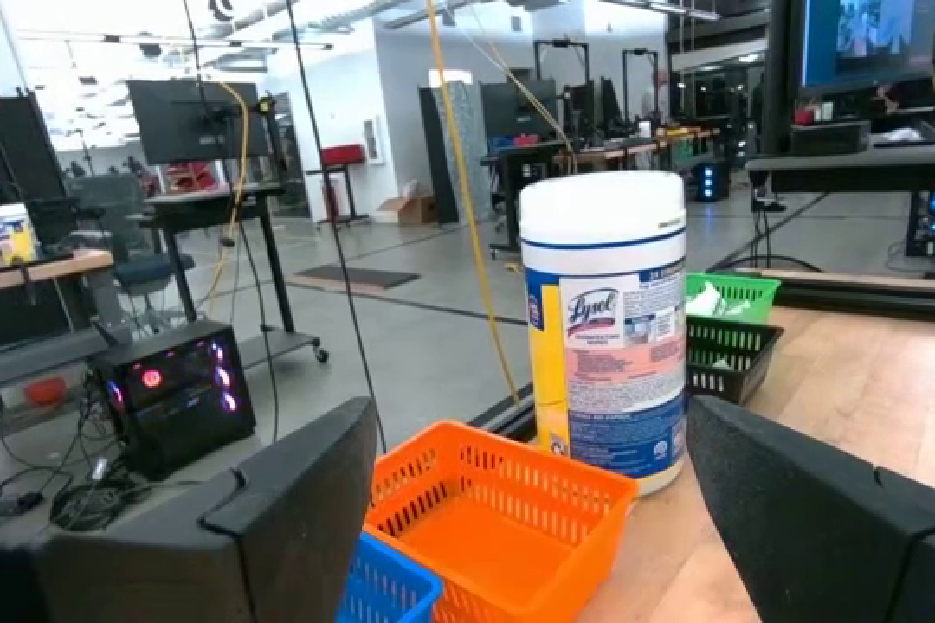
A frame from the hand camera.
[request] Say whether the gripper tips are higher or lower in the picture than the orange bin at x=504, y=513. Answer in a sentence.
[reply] In the picture, the gripper tips appear higher than the orange bin at x=504, y=513.
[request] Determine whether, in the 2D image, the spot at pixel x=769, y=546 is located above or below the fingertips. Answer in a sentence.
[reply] In the 2D image, the spot at pixel x=769, y=546 is below the fingertips.
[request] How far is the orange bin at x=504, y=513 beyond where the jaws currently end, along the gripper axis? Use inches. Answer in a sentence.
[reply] The axial distance from the jaws to the orange bin at x=504, y=513 is 8.4 inches.
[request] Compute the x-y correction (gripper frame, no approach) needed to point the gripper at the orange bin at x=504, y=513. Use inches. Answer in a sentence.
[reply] The in-plane displacement from the gripper axis to the orange bin at x=504, y=513 amounts to 0.3 inches right and 7.7 inches down.
